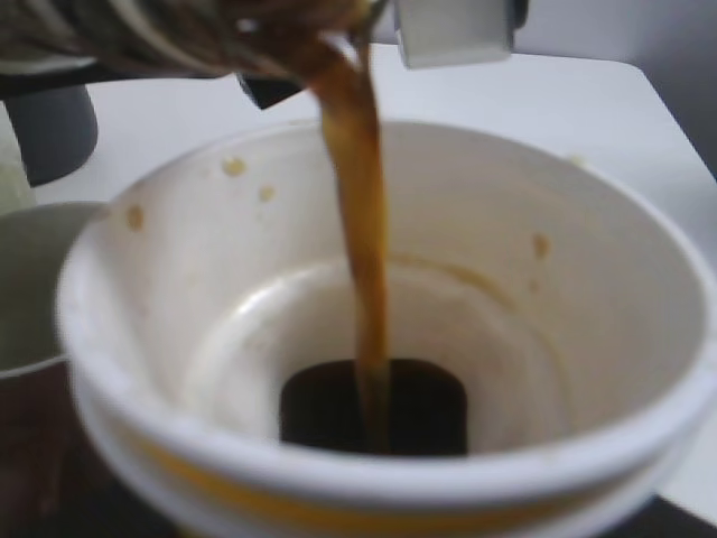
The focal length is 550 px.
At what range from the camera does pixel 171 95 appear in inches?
18.32

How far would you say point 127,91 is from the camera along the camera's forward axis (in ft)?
1.529

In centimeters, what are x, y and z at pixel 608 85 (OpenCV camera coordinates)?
(23.4, -15.4, 52.0)

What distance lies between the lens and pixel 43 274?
0.190 meters

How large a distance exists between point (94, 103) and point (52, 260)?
29.7cm

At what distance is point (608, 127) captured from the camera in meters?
0.452

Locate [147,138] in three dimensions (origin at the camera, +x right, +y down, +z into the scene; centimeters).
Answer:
(-15.3, -8.1, 40.2)

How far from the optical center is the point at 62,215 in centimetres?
18.9

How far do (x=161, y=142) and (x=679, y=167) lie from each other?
375mm

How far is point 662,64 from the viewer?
58.1 cm

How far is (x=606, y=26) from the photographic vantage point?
22.35 inches

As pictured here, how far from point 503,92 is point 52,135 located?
363 mm

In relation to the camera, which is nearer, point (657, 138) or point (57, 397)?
point (57, 397)

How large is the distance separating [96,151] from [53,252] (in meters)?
0.219

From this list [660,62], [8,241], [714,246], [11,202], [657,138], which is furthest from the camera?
[660,62]

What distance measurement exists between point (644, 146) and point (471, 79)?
16.9 centimetres

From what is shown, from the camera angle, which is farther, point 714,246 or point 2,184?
point 714,246

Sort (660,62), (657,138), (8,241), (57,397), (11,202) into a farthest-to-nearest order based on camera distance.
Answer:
1. (660,62)
2. (657,138)
3. (11,202)
4. (8,241)
5. (57,397)

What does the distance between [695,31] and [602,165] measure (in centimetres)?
27.7

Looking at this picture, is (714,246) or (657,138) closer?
(714,246)

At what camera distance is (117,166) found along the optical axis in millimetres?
370

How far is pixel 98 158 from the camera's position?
1.235 feet

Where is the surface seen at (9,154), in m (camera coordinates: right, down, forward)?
(-0.145, -0.040, 0.232)
